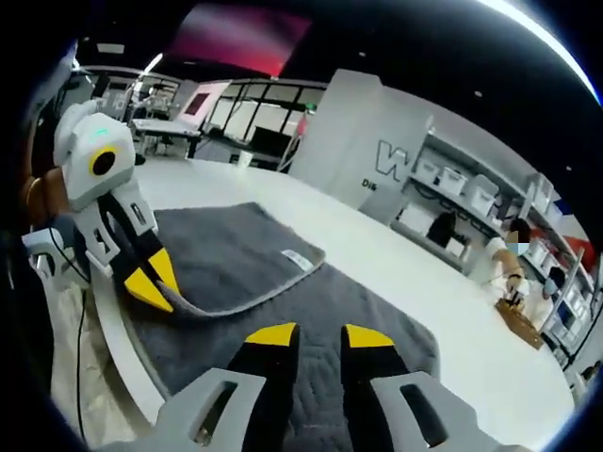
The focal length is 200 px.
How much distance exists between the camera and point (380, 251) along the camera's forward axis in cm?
61.1

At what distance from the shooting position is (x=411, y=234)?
2037 mm

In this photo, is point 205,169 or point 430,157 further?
point 430,157

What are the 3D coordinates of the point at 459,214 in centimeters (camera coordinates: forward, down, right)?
(220.7, -29.8, 201.0)

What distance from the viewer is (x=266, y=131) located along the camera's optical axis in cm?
336.7

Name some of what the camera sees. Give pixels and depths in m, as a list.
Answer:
- label (300, 259): 0.337 m
- towel (349, 292): 0.314 m

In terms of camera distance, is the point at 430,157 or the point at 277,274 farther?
the point at 430,157

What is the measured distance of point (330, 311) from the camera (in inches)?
9.93

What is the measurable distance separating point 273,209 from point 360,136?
8.785ft

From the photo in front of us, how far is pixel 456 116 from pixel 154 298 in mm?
3437

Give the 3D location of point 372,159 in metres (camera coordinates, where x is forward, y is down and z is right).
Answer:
(2.675, -1.113, 0.863)

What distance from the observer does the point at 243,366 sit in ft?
0.195

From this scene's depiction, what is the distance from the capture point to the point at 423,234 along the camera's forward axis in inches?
86.73

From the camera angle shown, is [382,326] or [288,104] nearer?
[382,326]

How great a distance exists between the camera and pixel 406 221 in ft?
7.452

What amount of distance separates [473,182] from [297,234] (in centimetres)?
222.4

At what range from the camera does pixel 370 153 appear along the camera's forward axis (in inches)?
105.07

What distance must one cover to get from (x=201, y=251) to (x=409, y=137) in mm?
3006
